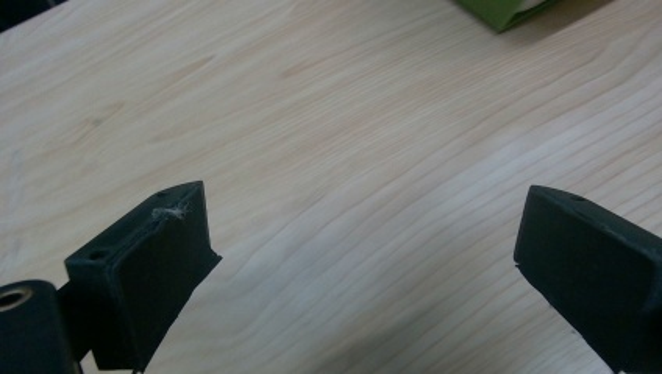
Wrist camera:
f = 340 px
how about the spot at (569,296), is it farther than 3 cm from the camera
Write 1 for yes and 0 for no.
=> 1
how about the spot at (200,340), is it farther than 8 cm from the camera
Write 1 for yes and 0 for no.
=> 1
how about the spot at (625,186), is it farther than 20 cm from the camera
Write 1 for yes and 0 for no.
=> 0
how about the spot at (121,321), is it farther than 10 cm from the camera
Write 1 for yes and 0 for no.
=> 0
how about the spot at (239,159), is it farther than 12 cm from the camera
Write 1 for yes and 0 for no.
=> 1
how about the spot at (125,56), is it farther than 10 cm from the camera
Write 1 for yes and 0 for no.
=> 1
